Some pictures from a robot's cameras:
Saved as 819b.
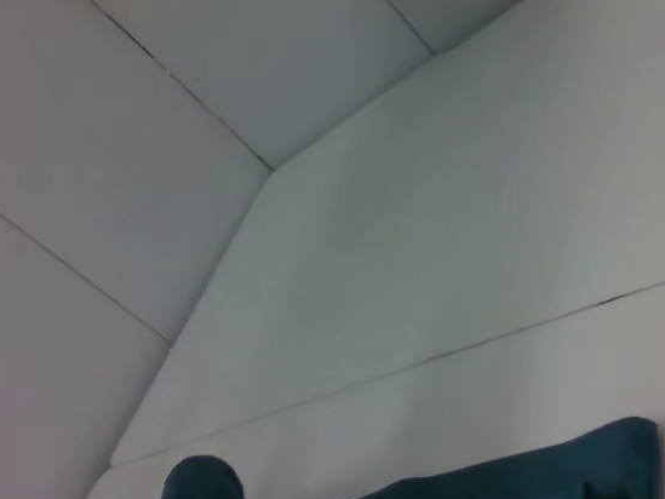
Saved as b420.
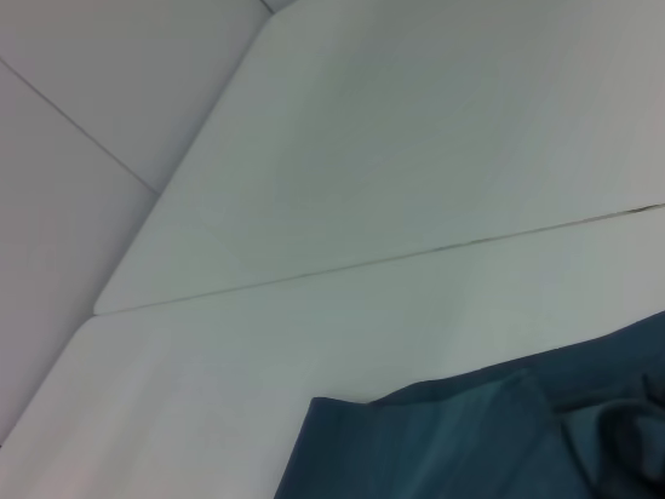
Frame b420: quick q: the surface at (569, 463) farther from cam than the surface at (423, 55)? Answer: No
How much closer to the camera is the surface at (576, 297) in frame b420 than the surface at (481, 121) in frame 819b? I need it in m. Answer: 0.362 m
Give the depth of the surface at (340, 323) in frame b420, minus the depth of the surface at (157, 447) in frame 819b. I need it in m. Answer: -0.280 m
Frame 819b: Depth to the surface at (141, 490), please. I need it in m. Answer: About 0.772 m
